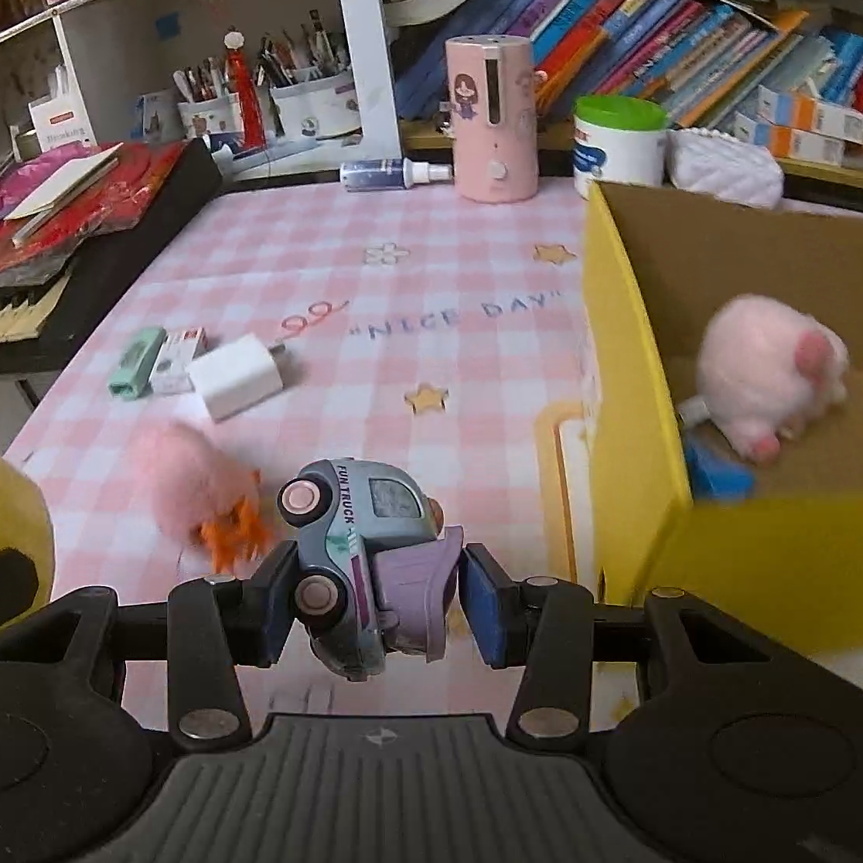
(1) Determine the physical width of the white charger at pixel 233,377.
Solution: 5.0 centimeters
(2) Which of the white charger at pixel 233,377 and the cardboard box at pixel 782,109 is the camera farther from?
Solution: the cardboard box
